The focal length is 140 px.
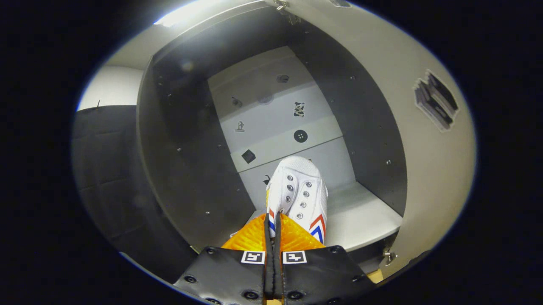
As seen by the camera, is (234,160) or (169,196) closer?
(169,196)

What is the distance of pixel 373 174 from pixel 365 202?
0.071 m

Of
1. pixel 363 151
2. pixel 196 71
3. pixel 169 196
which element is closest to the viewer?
pixel 169 196

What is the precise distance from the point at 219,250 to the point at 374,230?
0.218 meters

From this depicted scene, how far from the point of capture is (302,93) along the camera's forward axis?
368 mm

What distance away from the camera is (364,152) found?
251 millimetres

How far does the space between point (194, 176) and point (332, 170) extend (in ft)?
1.160

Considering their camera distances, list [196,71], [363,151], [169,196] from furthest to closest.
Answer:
[196,71] > [363,151] > [169,196]

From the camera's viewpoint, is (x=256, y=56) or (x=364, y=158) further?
(x=256, y=56)

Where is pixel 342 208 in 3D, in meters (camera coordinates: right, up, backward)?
(0.148, -0.126, -0.259)

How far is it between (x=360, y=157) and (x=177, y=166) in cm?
39.4

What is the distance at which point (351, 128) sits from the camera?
277mm

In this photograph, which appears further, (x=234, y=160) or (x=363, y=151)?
(x=234, y=160)

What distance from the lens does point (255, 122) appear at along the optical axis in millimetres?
403

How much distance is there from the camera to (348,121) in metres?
0.272

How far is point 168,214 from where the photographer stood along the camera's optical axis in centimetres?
15.8

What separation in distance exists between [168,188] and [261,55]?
0.550 m

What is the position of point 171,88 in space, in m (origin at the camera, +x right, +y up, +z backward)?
(-0.276, 0.214, -0.246)

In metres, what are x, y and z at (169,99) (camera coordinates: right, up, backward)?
(-0.259, 0.164, -0.238)

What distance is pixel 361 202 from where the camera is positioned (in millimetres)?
246

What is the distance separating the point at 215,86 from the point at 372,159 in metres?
0.554

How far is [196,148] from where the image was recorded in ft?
0.962

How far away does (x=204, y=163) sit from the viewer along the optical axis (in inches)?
11.87
